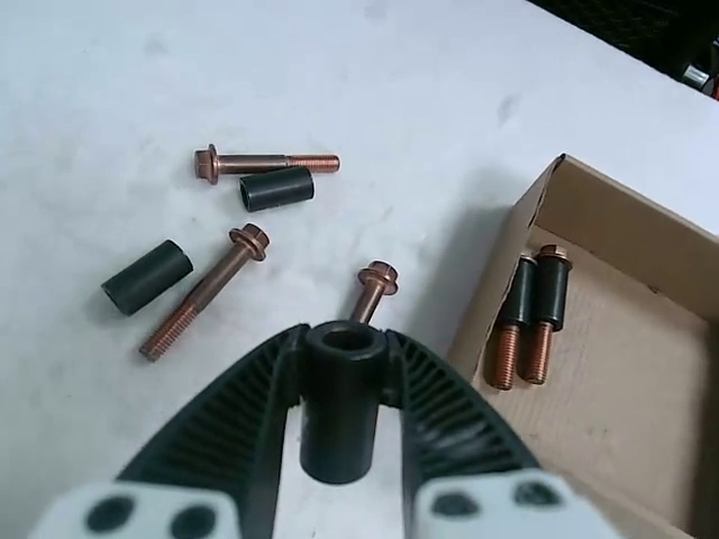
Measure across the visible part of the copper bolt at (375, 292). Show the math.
True span ≈ 2.8 cm
Edges: (371, 316), (381, 261)
Span in the image = √((381 - 371)² + (316 - 261)²) = 56 px
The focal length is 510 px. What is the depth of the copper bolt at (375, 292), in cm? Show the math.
Depth = focal length · true span / span in the image = 510 · 2.8 / 56 = 25.5 cm
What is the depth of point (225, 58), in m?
0.305
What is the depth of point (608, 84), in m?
0.383
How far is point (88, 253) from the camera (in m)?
0.230
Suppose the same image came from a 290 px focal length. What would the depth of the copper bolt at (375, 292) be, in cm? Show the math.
Depth = focal length · true span / span in the image = 290 · 2.8 / 56 = 14.5 cm
